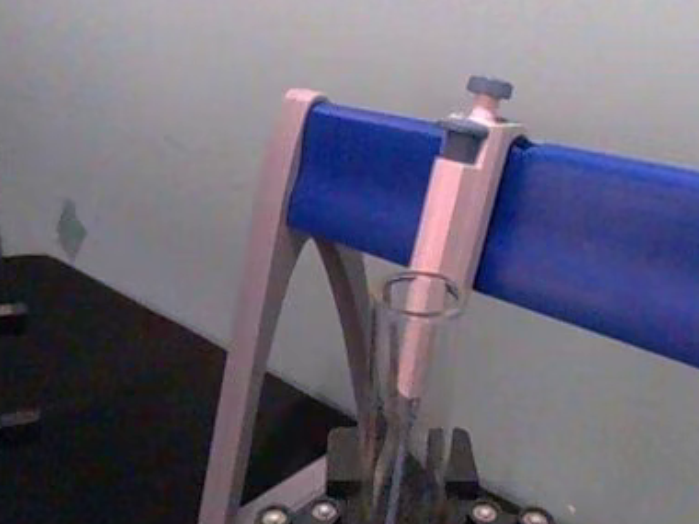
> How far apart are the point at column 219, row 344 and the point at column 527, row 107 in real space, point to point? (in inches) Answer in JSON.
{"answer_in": 16}
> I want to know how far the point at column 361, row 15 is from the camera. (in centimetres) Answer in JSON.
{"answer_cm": 48}
